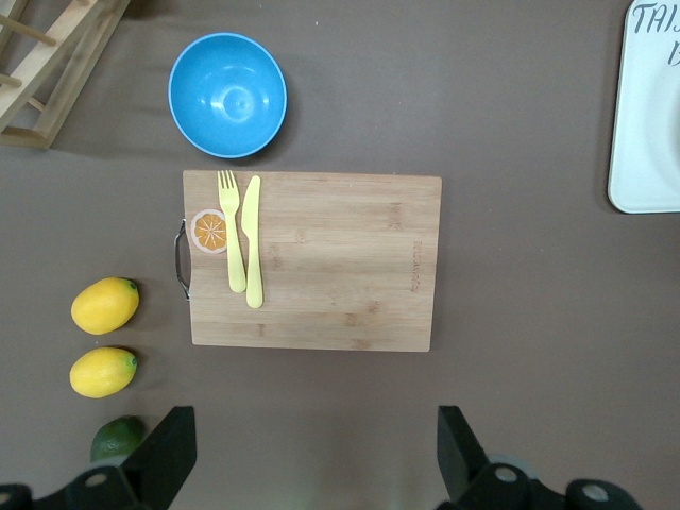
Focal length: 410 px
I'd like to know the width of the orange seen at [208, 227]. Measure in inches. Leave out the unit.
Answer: 1.8
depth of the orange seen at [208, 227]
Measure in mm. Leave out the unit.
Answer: 528
